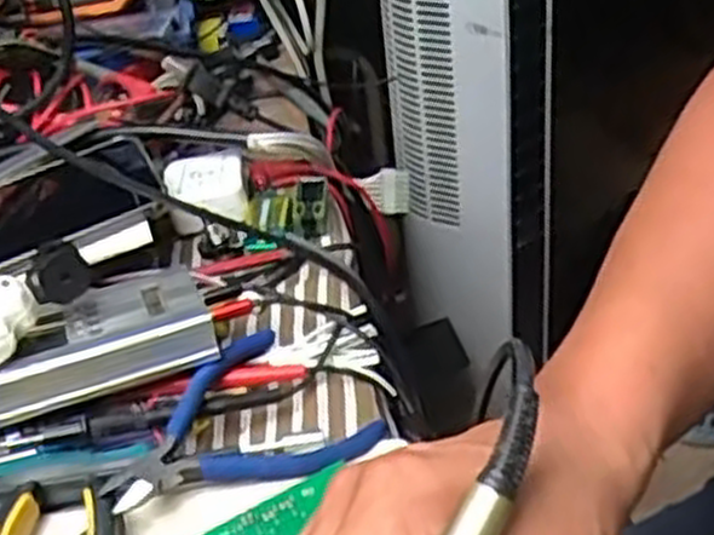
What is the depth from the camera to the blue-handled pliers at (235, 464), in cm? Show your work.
Opposite edges: (116, 512), (381, 419)
Real size across the line of sight: about 12.4 cm
Size in pixels = sqrt((381 - 116)^2 + (512 - 419)^2) = 281 px
Focal length: about 960 px
Distance = focal length * real size / size in pixels = 960 * 12.4 / 281 = 42.4 cm
